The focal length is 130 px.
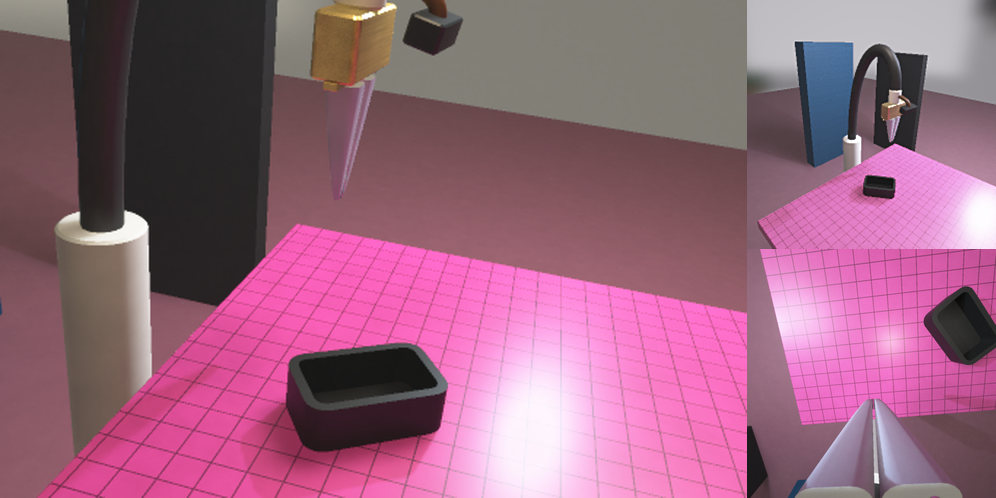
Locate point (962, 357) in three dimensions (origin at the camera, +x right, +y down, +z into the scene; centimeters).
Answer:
(14.6, -2.5, 20.8)

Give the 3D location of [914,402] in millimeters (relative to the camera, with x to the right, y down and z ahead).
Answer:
(87, 59, 264)

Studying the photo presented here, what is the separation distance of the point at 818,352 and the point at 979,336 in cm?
29.4

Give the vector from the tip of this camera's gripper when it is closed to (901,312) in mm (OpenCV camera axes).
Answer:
(51, -139, 77)

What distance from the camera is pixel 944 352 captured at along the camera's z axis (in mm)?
241

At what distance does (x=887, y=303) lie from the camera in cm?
22.5

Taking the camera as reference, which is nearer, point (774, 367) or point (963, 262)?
point (963, 262)

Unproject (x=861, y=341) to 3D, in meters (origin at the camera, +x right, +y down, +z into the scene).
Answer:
(-0.018, -0.059, 0.240)

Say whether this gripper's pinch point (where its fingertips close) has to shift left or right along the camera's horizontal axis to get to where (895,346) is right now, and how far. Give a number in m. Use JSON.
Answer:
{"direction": "right", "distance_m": 0.041}

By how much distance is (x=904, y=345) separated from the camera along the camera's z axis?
240 mm

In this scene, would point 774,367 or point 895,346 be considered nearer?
point 895,346

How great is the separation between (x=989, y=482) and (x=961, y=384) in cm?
166.4

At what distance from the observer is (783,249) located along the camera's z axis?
0.693 feet

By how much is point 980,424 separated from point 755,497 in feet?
7.362

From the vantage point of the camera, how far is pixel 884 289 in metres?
0.221

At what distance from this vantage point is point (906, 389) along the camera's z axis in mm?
258

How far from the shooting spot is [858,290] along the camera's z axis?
22.2cm

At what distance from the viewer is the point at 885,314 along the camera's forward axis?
230 millimetres

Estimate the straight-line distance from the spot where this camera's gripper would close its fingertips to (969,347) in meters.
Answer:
0.209

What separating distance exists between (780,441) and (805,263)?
4.683ft

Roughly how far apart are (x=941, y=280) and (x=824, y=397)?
0.975 feet

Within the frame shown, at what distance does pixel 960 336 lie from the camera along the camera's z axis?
0.760 ft

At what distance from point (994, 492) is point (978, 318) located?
188.3 centimetres

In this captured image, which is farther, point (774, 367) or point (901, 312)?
point (774, 367)
